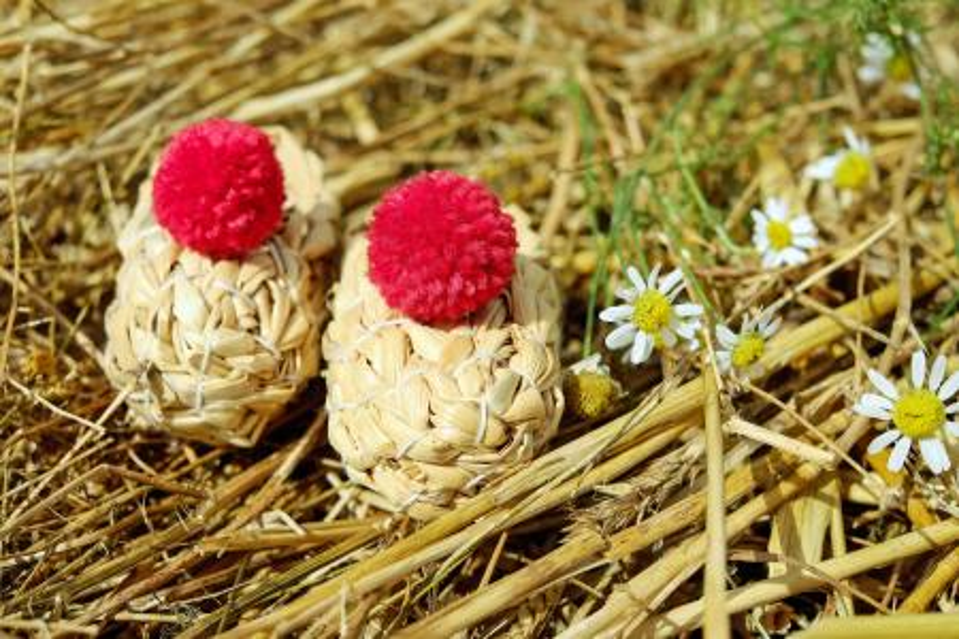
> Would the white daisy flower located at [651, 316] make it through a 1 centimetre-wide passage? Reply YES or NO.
NO
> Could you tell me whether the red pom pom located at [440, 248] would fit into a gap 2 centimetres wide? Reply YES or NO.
NO
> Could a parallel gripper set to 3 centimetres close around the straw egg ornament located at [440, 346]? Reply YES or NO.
NO
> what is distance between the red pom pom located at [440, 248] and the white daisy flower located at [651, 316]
roughly 6.0 centimetres
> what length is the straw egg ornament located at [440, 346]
roughly 8.2 centimetres
